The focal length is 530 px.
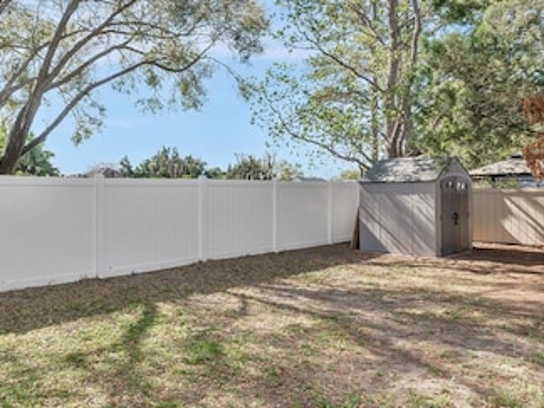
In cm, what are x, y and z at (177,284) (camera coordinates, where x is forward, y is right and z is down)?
(766, -136, 114)

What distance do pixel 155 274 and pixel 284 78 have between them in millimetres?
8202

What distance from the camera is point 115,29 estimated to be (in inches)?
410

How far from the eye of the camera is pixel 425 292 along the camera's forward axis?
7.50 meters

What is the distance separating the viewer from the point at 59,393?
3.69m

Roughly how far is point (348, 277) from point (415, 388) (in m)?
4.72

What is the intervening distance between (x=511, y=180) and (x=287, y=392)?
51.6ft

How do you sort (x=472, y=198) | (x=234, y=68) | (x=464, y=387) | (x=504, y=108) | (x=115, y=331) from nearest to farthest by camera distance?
(x=464, y=387), (x=115, y=331), (x=504, y=108), (x=234, y=68), (x=472, y=198)

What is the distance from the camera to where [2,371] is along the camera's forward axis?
408 centimetres

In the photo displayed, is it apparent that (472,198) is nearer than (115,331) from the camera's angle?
No

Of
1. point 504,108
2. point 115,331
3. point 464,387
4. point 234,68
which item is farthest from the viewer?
point 234,68

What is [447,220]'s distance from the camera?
38.3 feet

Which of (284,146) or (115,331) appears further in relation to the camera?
(284,146)

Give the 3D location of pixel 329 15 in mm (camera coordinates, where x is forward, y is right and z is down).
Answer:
(14540, 1583, -5188)

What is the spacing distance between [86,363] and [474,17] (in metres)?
8.58

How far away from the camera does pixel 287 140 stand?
1507 cm

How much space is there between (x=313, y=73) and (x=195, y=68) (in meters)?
4.71

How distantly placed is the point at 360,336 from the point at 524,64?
19.2 ft

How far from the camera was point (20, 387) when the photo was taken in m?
3.79

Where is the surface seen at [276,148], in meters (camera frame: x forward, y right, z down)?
(14.90, 0.11, -1.57)

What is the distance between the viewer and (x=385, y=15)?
49.1 feet

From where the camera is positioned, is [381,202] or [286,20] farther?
[286,20]

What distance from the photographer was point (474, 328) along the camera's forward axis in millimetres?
5639
